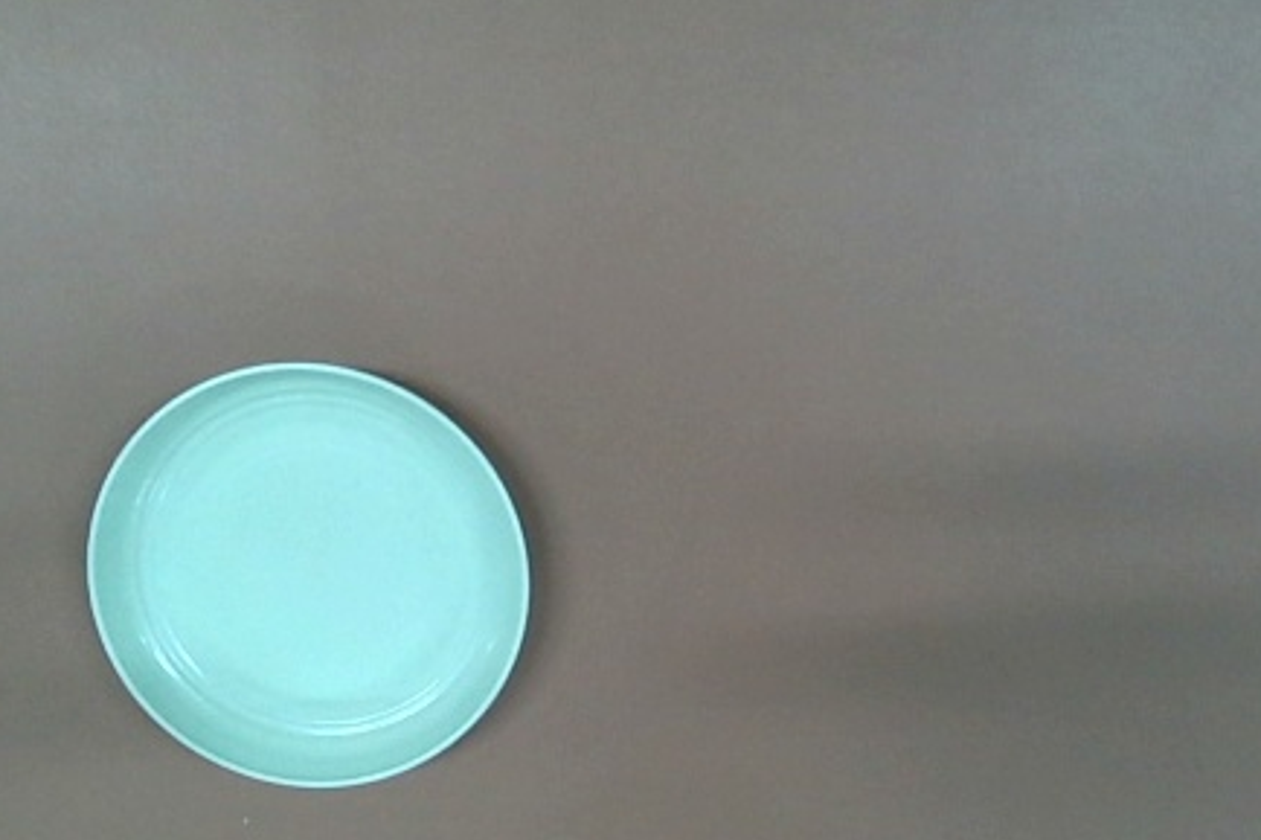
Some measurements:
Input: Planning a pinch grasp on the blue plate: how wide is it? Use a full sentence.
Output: For the blue plate, the width is 0.198 m.
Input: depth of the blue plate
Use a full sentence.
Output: The blue plate has a depth from the camera of 0.523 m.
